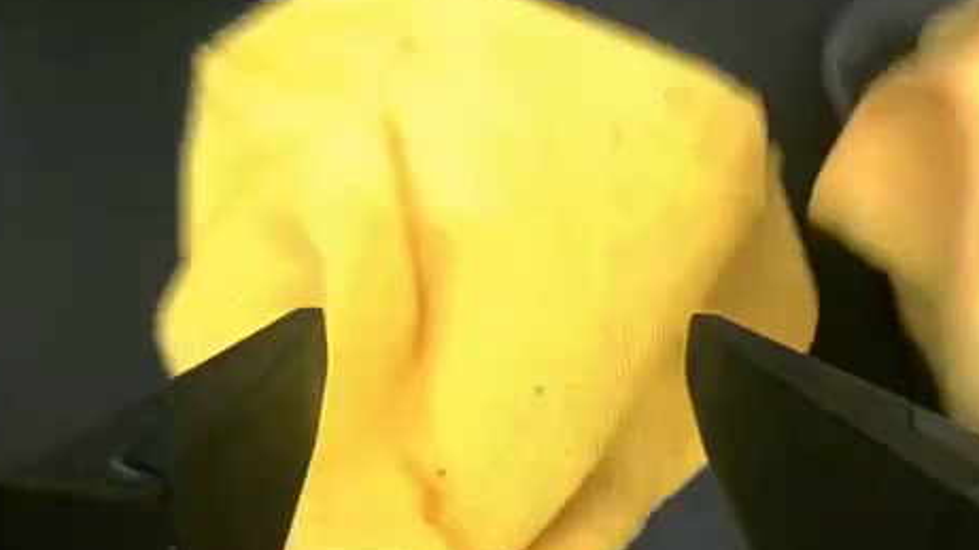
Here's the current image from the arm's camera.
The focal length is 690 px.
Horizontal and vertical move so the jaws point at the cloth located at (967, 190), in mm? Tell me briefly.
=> Roughly 89 mm right and 15 mm up.
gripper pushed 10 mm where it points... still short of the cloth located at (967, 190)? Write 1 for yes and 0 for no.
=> 1
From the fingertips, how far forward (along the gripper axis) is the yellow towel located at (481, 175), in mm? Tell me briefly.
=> 108 mm more.
